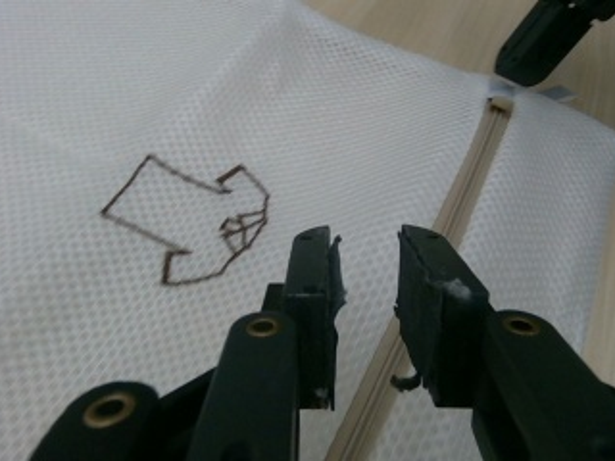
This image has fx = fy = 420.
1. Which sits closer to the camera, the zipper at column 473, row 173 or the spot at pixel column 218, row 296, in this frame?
the spot at pixel column 218, row 296
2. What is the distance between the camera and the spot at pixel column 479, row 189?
19.0 centimeters
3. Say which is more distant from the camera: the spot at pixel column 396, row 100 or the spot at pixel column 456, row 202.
the spot at pixel column 396, row 100
